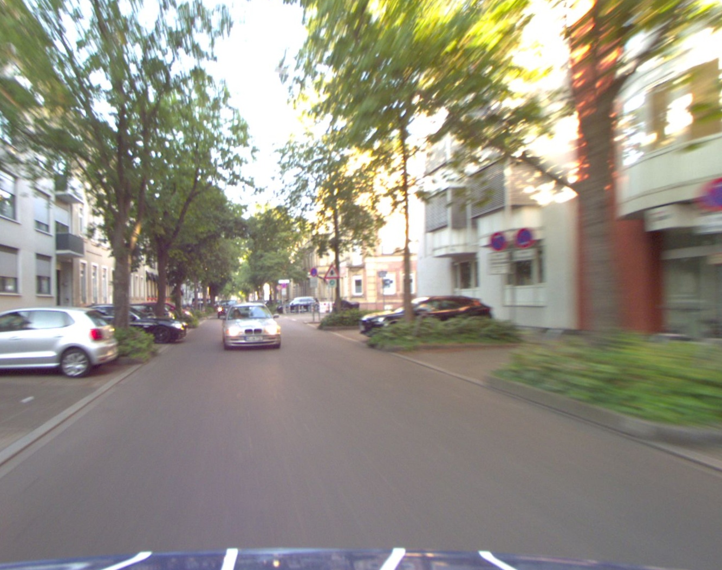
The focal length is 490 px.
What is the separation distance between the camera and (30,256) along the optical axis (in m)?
18.4

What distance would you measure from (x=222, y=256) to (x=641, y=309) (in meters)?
28.5

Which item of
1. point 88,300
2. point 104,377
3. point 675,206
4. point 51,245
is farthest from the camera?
point 88,300

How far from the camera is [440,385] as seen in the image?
987 cm

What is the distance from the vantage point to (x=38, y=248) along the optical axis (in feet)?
63.3

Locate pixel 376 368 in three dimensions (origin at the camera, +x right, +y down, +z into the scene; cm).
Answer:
(22, 195, 1188)

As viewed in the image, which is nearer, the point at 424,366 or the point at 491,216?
the point at 424,366

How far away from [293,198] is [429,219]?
7.56m

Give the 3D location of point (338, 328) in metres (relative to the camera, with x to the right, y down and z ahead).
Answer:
(-1.29, 2.10, 23.94)

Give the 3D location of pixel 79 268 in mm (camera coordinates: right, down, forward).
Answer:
(-16073, -1019, 25266)

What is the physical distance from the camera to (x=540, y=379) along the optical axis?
26.6 feet

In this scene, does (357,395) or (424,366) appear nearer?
(357,395)

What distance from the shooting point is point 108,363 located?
358 inches

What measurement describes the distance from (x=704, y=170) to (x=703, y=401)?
797 centimetres

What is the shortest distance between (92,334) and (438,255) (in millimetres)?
18617

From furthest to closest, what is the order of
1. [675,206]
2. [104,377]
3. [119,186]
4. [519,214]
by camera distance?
[519,214] > [675,206] > [119,186] > [104,377]

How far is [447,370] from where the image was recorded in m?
11.7

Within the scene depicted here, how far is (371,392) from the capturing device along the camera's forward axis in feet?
28.9

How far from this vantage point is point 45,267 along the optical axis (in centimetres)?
2032

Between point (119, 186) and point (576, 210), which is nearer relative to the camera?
point (576, 210)

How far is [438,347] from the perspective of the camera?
14706mm

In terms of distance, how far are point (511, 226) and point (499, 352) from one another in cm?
627

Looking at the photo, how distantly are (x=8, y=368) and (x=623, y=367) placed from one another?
9.95 meters
